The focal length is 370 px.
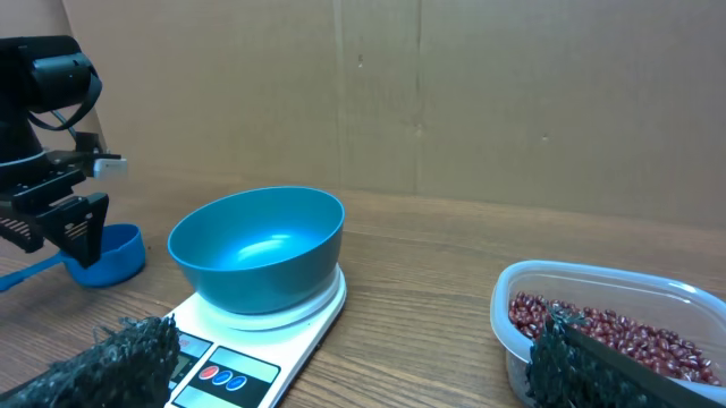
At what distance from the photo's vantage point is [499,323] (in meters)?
0.26

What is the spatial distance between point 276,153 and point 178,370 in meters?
0.49

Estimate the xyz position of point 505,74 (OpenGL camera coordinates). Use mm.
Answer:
(209, 185, -528)

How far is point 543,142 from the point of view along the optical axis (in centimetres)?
54.2

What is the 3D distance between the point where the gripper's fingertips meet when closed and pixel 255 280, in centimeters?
21.5

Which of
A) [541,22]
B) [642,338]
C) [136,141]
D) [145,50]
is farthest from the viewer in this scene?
[136,141]

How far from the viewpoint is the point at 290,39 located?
24.73 inches

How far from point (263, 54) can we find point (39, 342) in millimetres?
523

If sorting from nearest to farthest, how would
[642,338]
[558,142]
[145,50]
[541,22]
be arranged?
[642,338], [541,22], [558,142], [145,50]

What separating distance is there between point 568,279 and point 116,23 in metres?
0.93

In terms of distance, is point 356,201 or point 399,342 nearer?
point 399,342

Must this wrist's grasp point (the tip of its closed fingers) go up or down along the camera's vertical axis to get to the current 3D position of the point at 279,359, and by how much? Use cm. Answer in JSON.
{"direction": "down", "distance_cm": 9.5}

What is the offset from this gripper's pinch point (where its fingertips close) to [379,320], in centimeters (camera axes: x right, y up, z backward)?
(2.0, -8.4, -27.5)

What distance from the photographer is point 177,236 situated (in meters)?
0.35

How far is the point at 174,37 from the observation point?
28.30 inches

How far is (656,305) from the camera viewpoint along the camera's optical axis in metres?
0.29

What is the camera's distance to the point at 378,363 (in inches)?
12.64

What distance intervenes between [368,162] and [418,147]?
9.6 cm

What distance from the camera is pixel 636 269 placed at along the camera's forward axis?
423 millimetres

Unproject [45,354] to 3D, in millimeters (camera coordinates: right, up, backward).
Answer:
(-301, -146, -349)

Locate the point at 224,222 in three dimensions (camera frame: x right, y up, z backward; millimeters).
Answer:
(-151, -23, -410)

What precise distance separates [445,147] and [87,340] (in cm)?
52.6

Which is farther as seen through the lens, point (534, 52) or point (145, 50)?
point (145, 50)

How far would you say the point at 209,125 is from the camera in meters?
0.77

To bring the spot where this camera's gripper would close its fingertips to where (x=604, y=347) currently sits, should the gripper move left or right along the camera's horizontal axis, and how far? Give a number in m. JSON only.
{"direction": "right", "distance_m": 0.051}

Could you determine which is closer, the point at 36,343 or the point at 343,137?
the point at 36,343

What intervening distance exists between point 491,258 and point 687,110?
0.32 m
